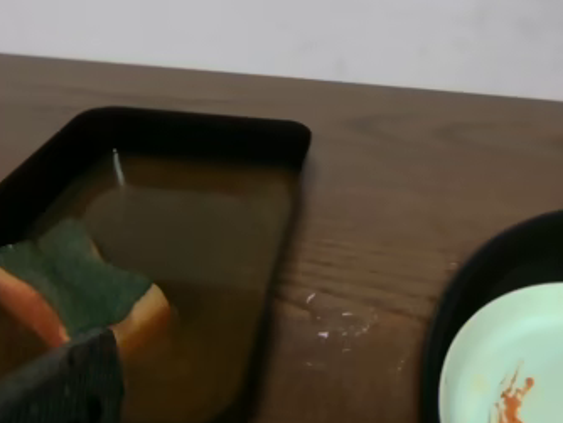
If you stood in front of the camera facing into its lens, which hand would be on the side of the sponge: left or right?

right

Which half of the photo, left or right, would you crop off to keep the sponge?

right

